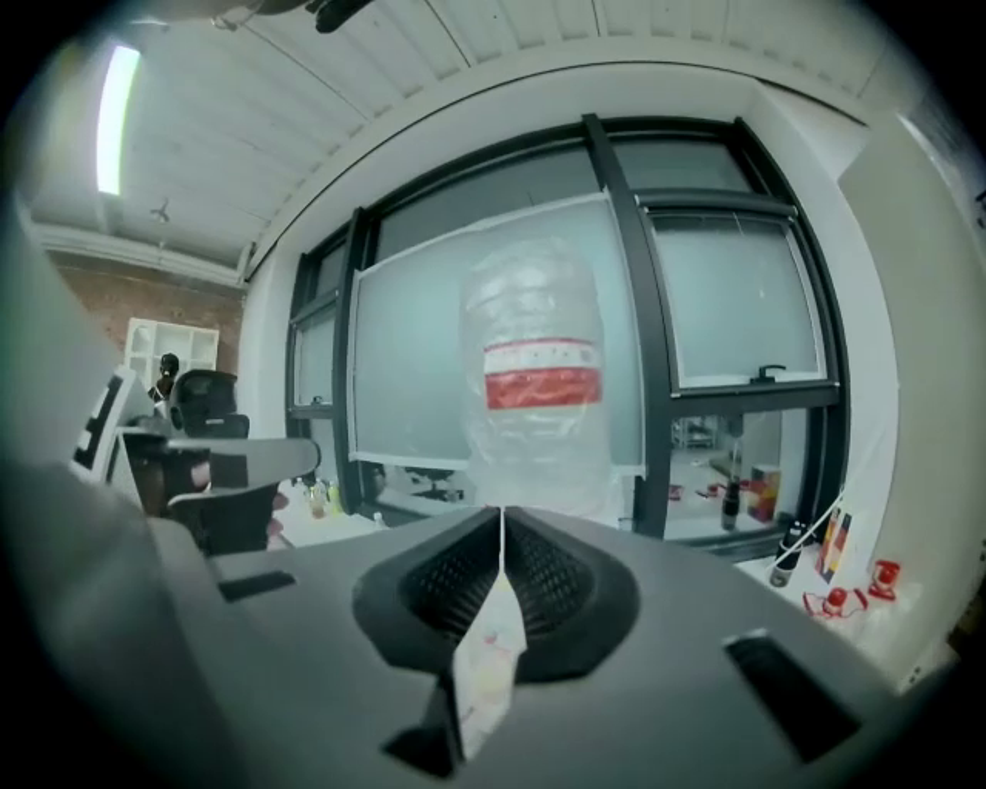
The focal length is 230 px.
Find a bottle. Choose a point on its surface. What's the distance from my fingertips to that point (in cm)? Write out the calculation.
Where the fingertips would meet: pixel (483, 503), depth ≈ 10.7 cm
Bottle: pixel (535, 426), depth ≈ 31.7 cm
Forward = object depth − fingertip depth = 31.7 − 10.7 = 21.0 cm
Right of the fingertips ≈ 5.8 cm
Down from the fingertips ≈ -0.9 cm
Distance = √(forward² + right² + down²) = √(21.0² + 5.8² + (-0.9)²) = 21.8 cm
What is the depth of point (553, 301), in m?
0.321
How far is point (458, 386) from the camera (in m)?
1.056
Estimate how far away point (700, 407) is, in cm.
64.5
